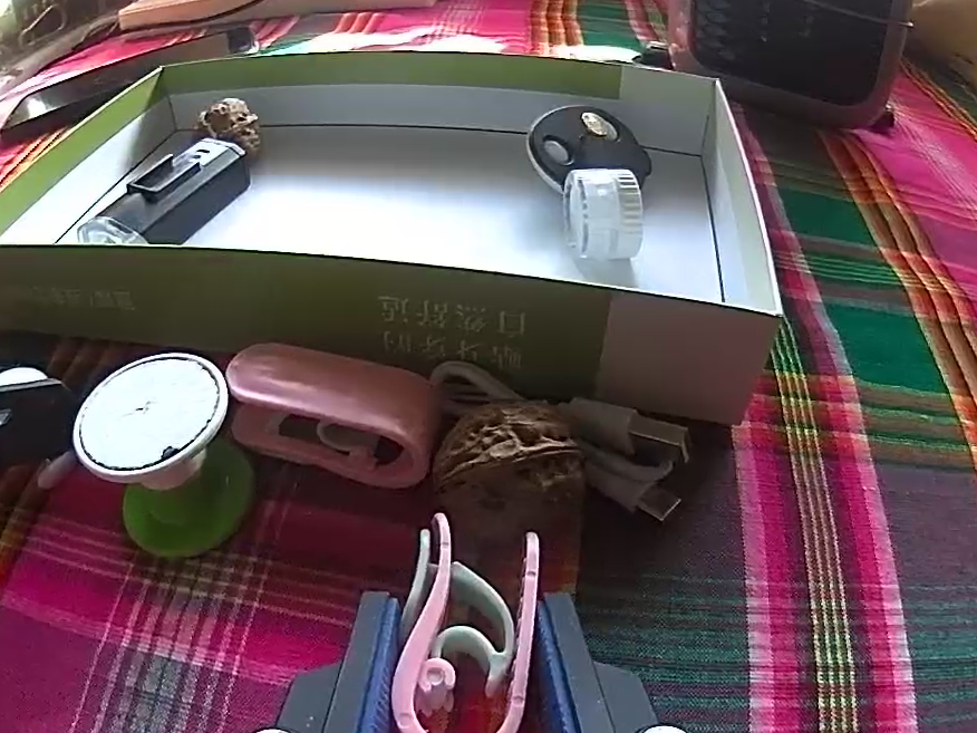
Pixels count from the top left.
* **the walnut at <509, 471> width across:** 28 mm
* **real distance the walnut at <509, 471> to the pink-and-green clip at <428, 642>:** 35 mm
